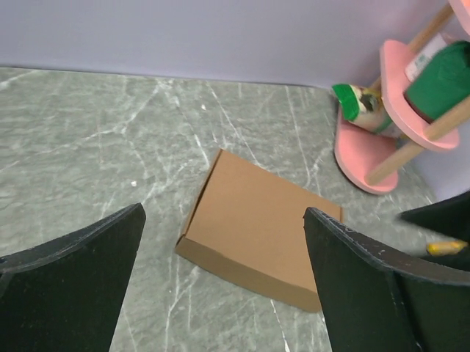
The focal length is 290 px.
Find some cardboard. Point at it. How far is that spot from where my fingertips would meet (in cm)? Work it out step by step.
Where the fingertips would meet: pixel (222, 212), depth ≈ 14.9 cm
Cardboard: pixel (244, 235), depth ≈ 44.3 cm
Forward = object depth − fingertip depth = 44.3 − 14.9 = 29.4 cm
Right of the fingertips ≈ 2.1 cm
Down from the fingertips ≈ 7.0 cm
Total distance = √(forward² + right² + down²) = √(29.4² + 2.1² + 7.0²) = 30.3 cm
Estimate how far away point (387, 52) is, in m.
0.70
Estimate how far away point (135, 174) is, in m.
0.50
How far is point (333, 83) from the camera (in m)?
0.89
